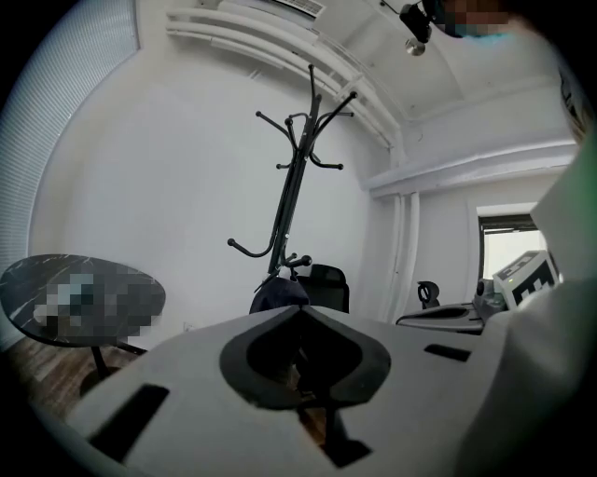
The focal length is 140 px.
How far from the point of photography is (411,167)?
3.464 feet

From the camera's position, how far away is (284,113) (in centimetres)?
107.3

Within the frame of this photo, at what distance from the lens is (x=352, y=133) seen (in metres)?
1.506

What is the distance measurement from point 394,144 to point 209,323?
2720 millimetres

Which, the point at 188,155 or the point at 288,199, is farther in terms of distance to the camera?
the point at 188,155

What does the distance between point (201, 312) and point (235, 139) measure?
126.4 cm

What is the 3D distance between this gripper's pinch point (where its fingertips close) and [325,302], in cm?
103.7

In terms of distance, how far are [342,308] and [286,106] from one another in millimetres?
1943

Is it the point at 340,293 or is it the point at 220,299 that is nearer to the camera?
the point at 220,299

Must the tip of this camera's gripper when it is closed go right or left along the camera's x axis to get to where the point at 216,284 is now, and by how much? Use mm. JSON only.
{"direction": "left", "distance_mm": 550}

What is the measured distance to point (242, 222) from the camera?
0.917 meters

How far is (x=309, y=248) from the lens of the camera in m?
1.168

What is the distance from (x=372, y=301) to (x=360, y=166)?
1.604 meters

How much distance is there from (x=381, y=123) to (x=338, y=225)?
1.487 metres

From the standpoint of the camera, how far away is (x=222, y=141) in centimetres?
83.8

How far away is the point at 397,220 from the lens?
136.0 centimetres

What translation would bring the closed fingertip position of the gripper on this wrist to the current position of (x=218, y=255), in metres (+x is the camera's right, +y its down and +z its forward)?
(-0.531, 0.068, 0.733)

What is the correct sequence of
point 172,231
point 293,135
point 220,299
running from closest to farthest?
point 293,135, point 172,231, point 220,299

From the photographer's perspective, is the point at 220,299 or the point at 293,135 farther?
the point at 220,299

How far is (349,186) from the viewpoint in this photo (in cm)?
142.9

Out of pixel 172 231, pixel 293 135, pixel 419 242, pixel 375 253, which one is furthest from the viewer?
pixel 375 253

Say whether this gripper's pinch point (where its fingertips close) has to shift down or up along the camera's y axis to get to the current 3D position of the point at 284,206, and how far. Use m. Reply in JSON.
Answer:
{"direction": "up", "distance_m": 0.139}

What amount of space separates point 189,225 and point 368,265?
174.8 cm

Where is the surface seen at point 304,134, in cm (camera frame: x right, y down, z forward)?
(1.9, -33.9, 40.4)

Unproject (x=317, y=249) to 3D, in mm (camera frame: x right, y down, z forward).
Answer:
(162, 105, 1209)

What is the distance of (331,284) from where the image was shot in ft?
3.560

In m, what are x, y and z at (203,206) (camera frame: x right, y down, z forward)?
(-0.613, -0.200, 0.798)
